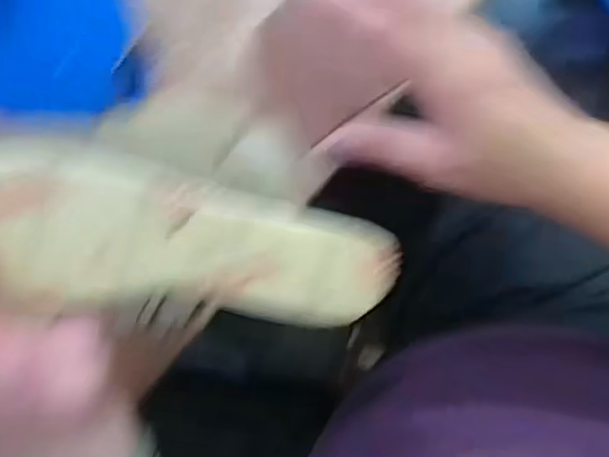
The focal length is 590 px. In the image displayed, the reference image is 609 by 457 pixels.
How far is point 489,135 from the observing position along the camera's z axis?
0.860ft

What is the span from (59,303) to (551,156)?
245 millimetres

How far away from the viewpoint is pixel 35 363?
0.287m

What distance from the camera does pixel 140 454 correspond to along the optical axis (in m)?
0.320

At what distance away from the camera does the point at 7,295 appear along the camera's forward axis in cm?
29.2

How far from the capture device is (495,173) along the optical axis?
26.8 centimetres

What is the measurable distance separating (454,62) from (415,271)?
230 millimetres

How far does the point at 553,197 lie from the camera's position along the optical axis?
270 mm

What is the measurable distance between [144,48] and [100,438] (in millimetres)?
230

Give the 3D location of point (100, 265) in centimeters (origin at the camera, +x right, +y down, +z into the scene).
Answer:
(-9.7, 1.8, 29.0)

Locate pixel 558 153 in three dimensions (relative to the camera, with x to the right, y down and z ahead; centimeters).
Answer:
(11.5, -3.3, 26.1)

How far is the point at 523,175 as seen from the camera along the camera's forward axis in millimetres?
267

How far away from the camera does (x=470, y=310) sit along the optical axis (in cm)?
46.7

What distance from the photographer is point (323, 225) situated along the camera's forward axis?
285 millimetres

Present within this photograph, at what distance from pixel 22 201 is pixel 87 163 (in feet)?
0.121

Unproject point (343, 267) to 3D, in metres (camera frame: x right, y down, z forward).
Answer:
(0.021, 0.020, 0.294)

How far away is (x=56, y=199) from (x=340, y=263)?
0.135m
